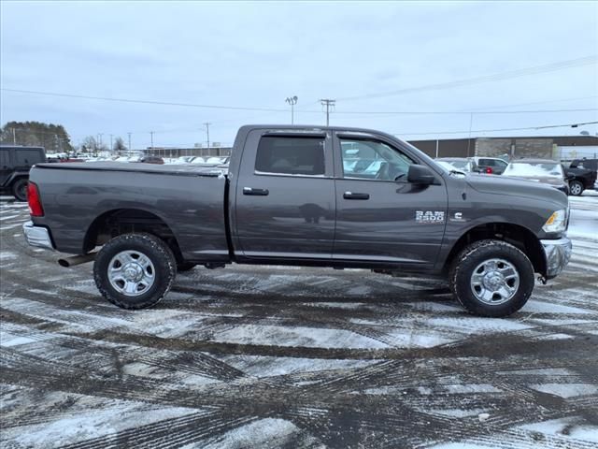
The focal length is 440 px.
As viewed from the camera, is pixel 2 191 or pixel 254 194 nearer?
pixel 254 194

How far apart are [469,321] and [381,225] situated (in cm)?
133

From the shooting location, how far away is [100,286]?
189 inches

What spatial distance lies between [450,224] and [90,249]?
400 cm

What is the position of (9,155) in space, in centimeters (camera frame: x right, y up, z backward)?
(-1033, 245, -1564)

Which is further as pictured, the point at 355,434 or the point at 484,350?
the point at 484,350

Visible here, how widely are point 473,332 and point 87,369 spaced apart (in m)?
3.43

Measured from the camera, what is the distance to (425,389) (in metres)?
3.17

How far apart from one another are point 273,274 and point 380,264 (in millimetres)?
2184

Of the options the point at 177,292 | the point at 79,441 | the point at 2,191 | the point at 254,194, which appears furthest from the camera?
the point at 2,191

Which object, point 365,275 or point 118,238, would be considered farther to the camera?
point 365,275

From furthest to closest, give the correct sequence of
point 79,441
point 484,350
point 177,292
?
point 177,292, point 484,350, point 79,441

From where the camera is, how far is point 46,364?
3.53 metres

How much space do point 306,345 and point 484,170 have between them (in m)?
19.3

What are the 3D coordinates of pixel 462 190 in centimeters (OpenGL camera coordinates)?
(166, 35, -445)

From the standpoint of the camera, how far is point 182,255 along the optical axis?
4922 millimetres

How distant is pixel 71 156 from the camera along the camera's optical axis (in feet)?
192

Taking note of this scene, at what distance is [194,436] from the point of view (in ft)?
8.64

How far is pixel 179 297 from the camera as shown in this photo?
5.25 metres

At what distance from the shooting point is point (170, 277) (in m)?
4.76

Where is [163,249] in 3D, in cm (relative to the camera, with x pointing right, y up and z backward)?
(-148, -27, -481)

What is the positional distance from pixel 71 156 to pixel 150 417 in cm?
6380

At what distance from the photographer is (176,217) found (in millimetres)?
4695
